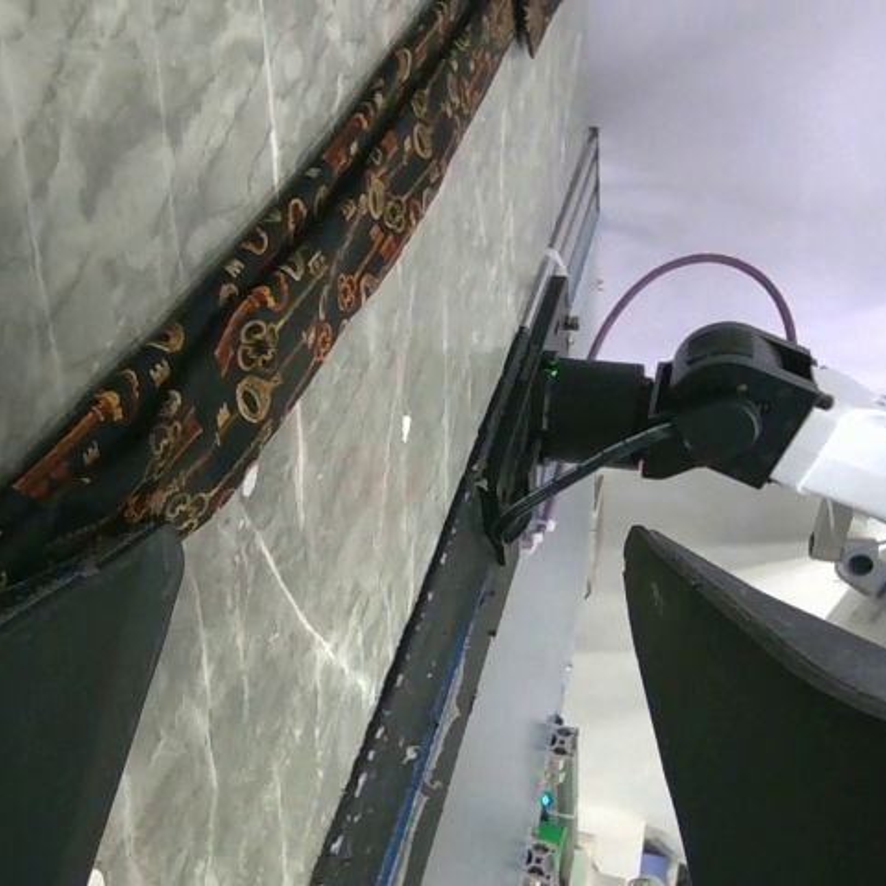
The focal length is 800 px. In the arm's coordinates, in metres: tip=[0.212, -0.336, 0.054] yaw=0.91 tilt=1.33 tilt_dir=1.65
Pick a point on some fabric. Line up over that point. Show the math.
Fabric: at (146, 460)
Spot straight below the gripper: (225, 523)
Gap right in the picture ≈ -0.022 m
Gap up in the picture ≈ 0.017 m
Picture right, in the arm's axes = (cos(yaw), sin(yaw)) = (cos(0.91), sin(0.91)) = (0.614, 0.790)
Picture up, in the arm's axes = (-sin(yaw), cos(yaw)) = (-0.790, 0.614)
Move = gap right · picture right + gap up · picture up = -0.022 · (0.614, 0.790) + 0.017 · (-0.790, 0.614) = (-0.027, -0.007) m
New position = tip + move = (0.212, -0.336) + (-0.027, -0.007) = (0.185, -0.343) m
Length of the move = √((-0.027)² + (-0.007)²) = 0.028 m
Lined up before moving (within 0.02 m)? 0.028 ≥ 0.02, so no
